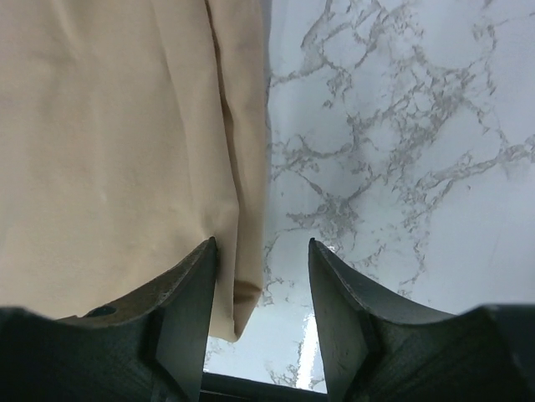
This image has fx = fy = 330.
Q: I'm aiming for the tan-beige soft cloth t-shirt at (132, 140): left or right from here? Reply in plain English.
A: I'm going with left.
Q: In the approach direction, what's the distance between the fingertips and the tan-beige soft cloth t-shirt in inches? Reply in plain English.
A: 1.5 in more.
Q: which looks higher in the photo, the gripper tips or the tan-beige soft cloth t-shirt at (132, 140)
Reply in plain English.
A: The tan-beige soft cloth t-shirt at (132, 140) is higher in the photo.
